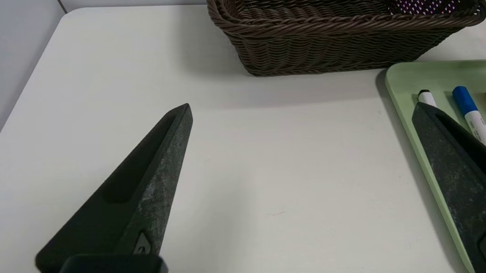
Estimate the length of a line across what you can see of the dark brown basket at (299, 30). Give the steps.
Physical span ≈ 28.2 cm
Opposite edges: (209, 15), (485, 15)
Apparent span = 485 − 209 = 276 px
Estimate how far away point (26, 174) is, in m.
0.28
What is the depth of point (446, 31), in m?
0.31
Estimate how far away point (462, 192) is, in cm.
8.8
